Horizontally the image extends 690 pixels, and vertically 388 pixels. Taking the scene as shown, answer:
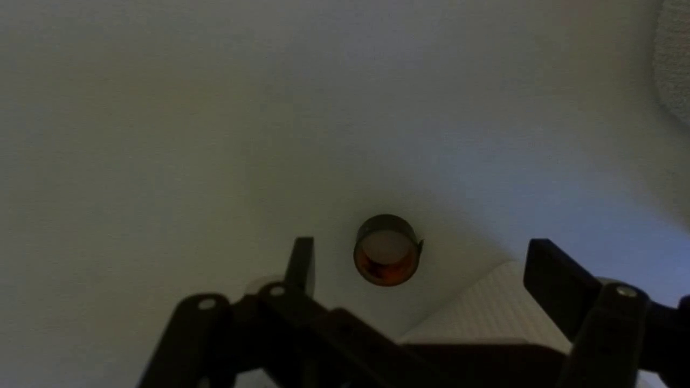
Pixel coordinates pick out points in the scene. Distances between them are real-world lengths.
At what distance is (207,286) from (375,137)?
192 mm

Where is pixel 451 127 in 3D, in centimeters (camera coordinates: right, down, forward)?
(7.4, -4.9, 27.8)

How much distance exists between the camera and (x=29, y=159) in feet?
1.065

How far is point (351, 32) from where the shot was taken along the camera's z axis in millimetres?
268

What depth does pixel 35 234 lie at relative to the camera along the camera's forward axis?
0.344 metres

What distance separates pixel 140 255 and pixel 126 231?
0.075 feet

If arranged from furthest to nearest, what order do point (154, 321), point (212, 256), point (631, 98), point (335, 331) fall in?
1. point (154, 321)
2. point (212, 256)
3. point (631, 98)
4. point (335, 331)

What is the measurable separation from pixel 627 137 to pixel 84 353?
48.8 cm

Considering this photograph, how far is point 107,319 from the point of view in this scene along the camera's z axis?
1.181 ft

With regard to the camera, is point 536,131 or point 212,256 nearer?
point 536,131

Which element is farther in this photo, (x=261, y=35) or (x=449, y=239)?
(x=449, y=239)

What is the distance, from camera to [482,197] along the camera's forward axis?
0.950 feet

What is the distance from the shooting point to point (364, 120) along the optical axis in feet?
0.932

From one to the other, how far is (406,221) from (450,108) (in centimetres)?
8.9

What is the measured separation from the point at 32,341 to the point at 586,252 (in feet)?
1.621

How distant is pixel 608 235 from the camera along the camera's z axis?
0.942ft

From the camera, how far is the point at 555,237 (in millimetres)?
292

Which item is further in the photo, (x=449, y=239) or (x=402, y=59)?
(x=449, y=239)

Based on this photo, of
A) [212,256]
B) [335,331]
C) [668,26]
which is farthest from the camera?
[212,256]

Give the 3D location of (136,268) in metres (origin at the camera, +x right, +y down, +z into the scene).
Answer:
(-0.181, 0.062, 0.341)

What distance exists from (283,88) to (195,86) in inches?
2.61

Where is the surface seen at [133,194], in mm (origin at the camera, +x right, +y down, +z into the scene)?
(-173, -2, 322)

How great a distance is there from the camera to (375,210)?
0.990ft
